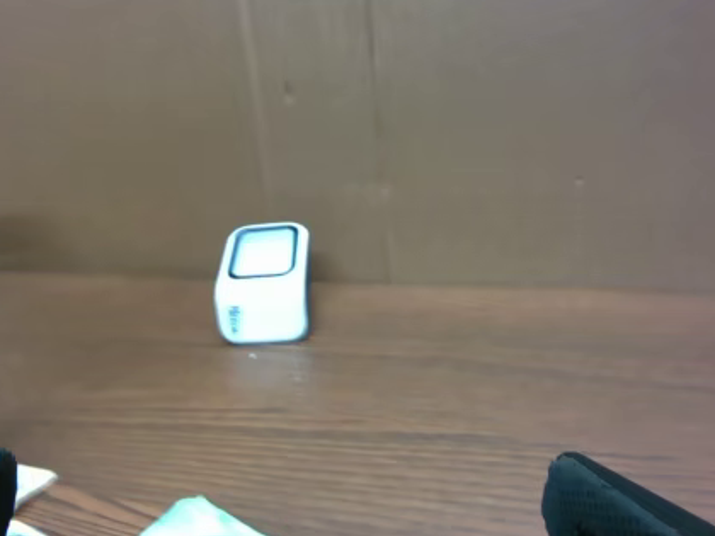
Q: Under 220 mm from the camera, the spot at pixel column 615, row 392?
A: nope
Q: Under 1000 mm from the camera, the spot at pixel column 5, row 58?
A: yep
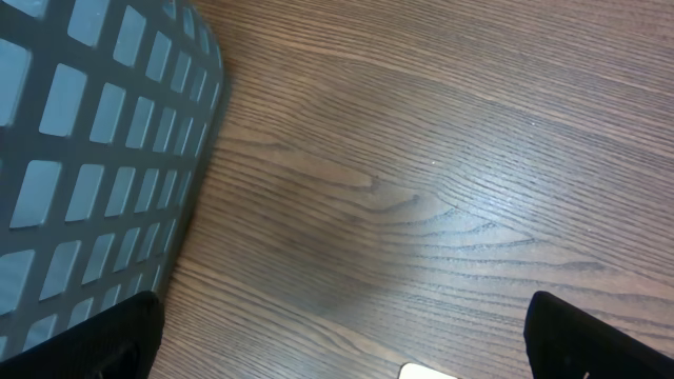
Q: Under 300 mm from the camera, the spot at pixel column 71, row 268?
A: yep
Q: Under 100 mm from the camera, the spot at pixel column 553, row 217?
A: nope
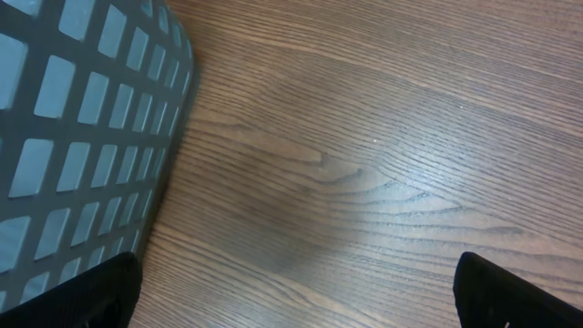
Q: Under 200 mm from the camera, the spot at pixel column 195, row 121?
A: nope
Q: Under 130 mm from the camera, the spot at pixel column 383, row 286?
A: nope
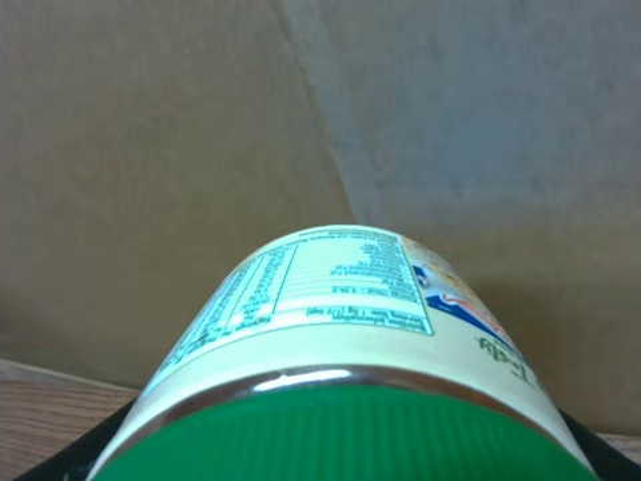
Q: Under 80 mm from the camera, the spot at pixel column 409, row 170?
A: nope
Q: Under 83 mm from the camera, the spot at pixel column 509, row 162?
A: nope
